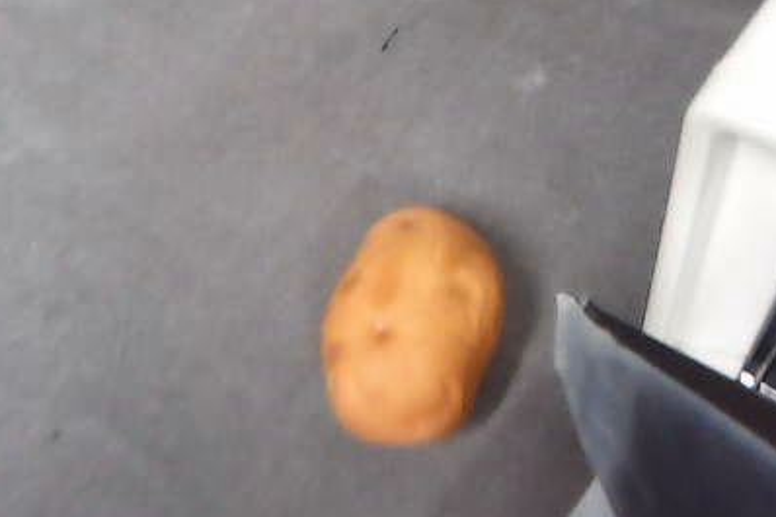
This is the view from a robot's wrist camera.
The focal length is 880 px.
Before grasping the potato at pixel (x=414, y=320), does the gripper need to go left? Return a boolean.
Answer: false
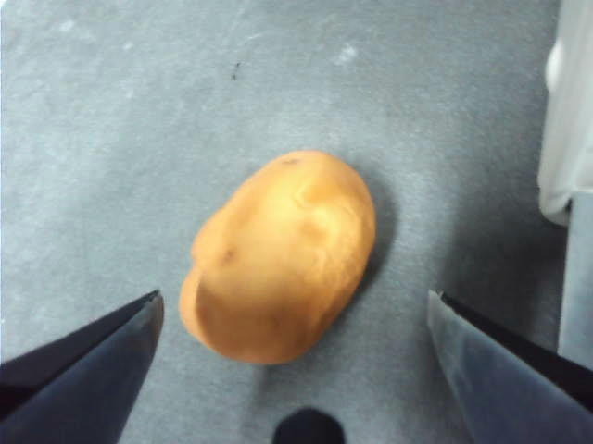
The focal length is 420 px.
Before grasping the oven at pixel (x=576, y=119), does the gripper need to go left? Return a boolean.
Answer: false
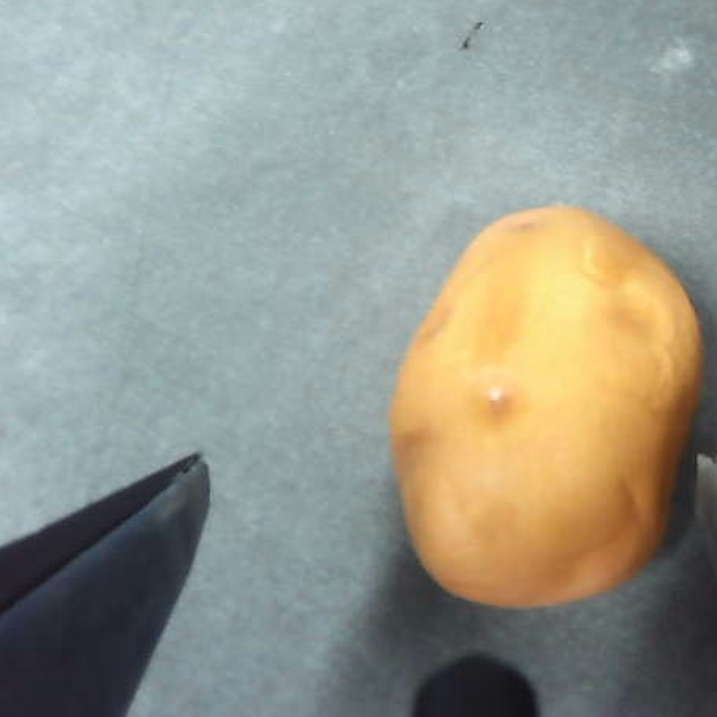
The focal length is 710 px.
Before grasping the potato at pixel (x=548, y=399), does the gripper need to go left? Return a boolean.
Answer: false
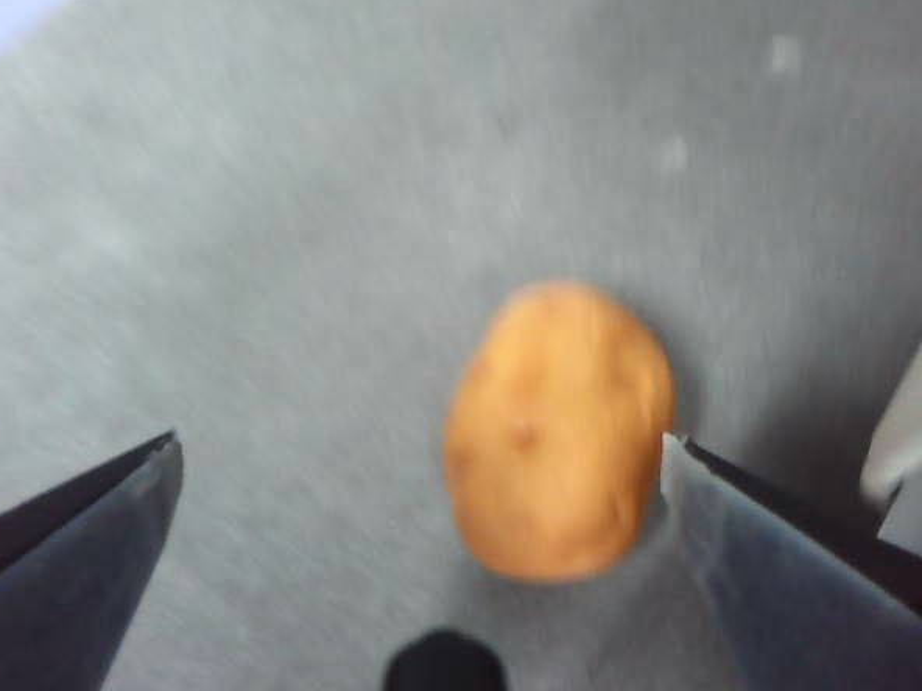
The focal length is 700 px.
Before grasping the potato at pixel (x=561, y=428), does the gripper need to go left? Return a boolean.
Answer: false
